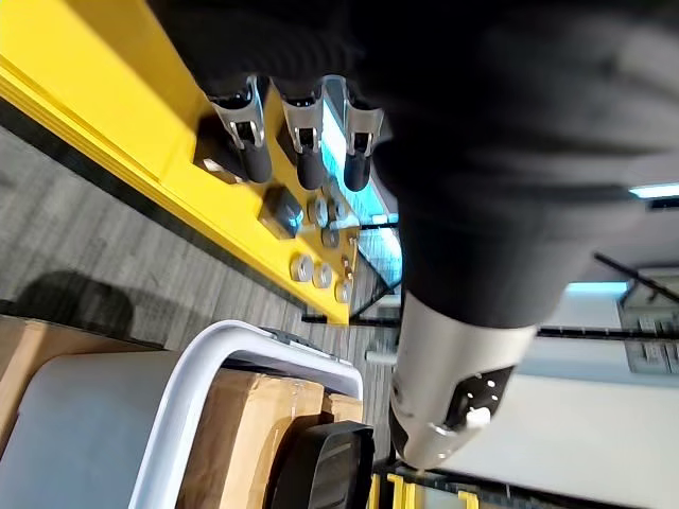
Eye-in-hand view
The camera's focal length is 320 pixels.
Figure out whether the point at 609,23 or the point at 414,415 is nearer the camera. Answer in a sentence.
In this photo, of the point at 414,415 and the point at 609,23, the one closer to the camera is the point at 609,23.
Could you check which is nearer to the camera, the point at 213,260 or the point at 343,252? Answer in a sentence.
For the point at 213,260 versus the point at 343,252, closer to the camera is the point at 213,260.
depth from camera for the point at 186,37
(Unit: mm) Answer in a sentence.
In this image, the depth of the point at 186,37 is roughly 76 millimetres.
What's the range from the camera to the point at 484,64, in mm? Tell me briefly.
The point at 484,64 is at a depth of 47 millimetres.
The point at 609,23 and the point at 643,90: distance, in mm? Answer in a sentence.
Measured in 3D, the distance from the point at 609,23 to the point at 643,90 is 12 millimetres.
In this picture, how far from the camera is the point at 643,90, in mm? Tell me briefly.
The point at 643,90 is at a depth of 46 millimetres.
Next, the distance between the point at 414,415 and the point at 484,64. (Unit: mm) Answer in a sentence.
The Euclidean distance from the point at 414,415 to the point at 484,64 measures 98 millimetres.
